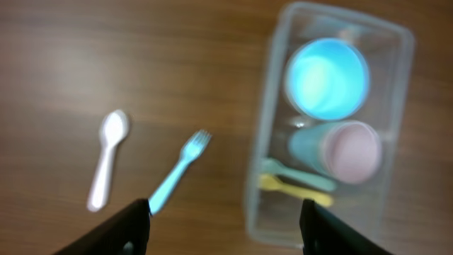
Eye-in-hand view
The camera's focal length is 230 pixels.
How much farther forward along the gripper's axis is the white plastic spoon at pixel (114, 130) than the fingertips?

About 24.9 cm.

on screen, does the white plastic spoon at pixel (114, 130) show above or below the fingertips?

In the picture, the white plastic spoon at pixel (114, 130) is above the fingertips.

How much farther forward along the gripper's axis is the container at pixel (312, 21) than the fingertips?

28.7 cm along the approach axis.

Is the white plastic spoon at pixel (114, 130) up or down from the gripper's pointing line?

Go down.

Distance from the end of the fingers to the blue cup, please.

About 35.5 cm from the blue cup.

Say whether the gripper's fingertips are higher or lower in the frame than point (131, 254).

In the frame, the gripper's fingertips appear higher than point (131, 254).

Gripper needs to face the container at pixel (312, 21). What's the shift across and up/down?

Translate 12.1 cm right and 6.5 cm up.

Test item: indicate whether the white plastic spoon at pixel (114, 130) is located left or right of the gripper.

My answer: left.

